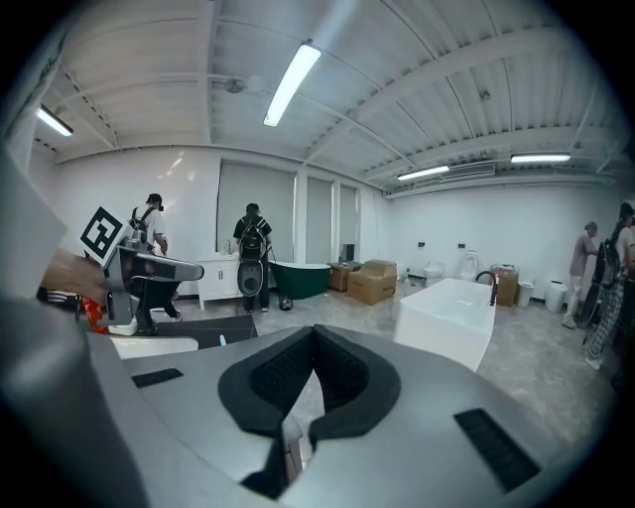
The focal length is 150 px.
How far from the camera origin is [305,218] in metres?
3.086

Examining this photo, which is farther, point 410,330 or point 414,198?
point 414,198

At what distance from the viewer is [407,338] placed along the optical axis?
1001 mm

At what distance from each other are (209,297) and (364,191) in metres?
4.196

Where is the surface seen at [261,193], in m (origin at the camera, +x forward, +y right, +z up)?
(2.732, -1.081, 1.111)

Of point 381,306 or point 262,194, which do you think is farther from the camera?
point 262,194

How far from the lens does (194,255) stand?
2113mm

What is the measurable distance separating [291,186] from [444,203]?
3839mm

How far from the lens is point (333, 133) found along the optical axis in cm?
198.3

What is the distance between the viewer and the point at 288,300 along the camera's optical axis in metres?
2.155

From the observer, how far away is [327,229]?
353.8 centimetres

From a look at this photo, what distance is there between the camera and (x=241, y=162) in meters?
2.406

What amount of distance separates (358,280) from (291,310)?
1.218 m

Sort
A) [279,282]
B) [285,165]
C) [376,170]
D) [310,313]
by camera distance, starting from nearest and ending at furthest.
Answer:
[310,313], [279,282], [285,165], [376,170]

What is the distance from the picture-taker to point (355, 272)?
2704 mm

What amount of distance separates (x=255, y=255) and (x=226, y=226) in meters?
1.097

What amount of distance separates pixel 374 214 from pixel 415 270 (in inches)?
78.21

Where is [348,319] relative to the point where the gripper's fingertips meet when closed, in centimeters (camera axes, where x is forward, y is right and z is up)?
(174.1, 42.7, -85.9)

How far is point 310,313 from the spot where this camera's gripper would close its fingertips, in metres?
2.105

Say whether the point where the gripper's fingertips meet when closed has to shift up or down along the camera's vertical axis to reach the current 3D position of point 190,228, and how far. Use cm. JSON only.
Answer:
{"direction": "up", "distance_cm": 41.9}

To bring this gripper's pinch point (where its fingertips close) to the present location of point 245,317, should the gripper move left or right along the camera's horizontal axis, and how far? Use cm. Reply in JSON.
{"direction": "left", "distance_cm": 27.2}

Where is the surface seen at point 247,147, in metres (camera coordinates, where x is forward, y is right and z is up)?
(2.201, -1.221, 1.827)

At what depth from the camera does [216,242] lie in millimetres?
2356

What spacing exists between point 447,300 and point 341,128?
2.579 meters

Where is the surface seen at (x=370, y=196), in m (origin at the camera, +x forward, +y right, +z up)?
(3.991, 1.527, 1.530)

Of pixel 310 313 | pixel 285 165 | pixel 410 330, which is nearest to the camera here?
pixel 410 330
